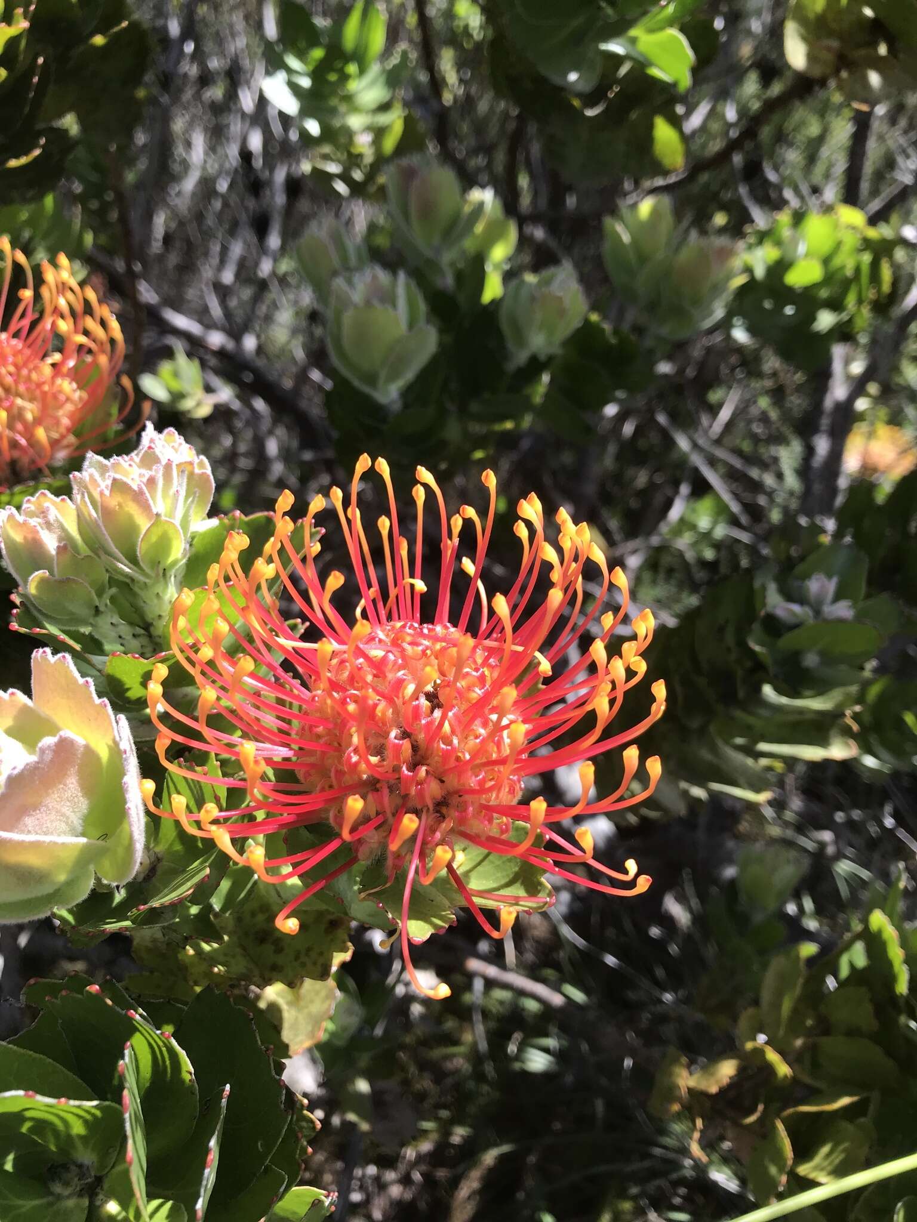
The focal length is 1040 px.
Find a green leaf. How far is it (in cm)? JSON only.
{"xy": [248, 1096], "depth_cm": 20.0}
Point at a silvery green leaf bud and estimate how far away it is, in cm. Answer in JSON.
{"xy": [379, 332], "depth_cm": 30.9}
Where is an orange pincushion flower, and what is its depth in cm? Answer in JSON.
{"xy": [408, 704], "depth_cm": 21.1}
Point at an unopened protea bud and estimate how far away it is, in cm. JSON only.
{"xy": [143, 505], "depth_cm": 20.3}
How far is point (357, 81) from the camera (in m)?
0.387
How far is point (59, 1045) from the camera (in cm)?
19.5
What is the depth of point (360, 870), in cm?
20.3
